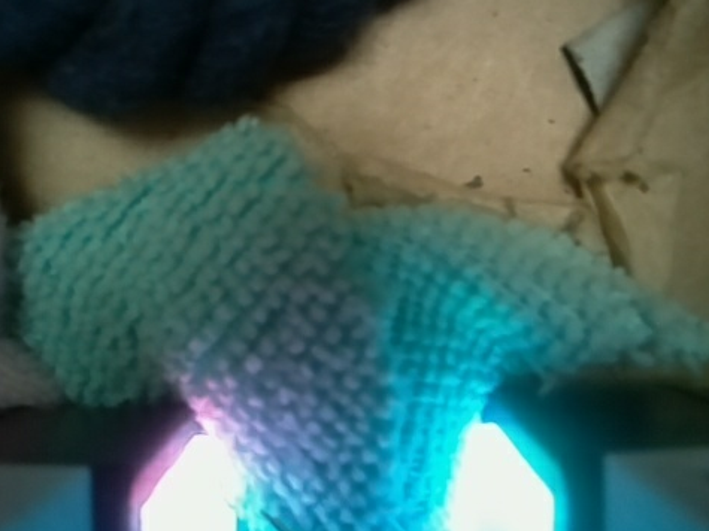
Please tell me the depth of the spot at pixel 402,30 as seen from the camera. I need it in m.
0.05 metres.
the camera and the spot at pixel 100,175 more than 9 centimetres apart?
Nope.
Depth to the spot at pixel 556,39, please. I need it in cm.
5 centimetres.
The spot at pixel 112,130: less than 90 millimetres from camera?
Yep.
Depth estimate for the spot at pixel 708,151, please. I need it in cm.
5 centimetres.
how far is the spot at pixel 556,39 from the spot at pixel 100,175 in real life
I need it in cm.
5 centimetres.
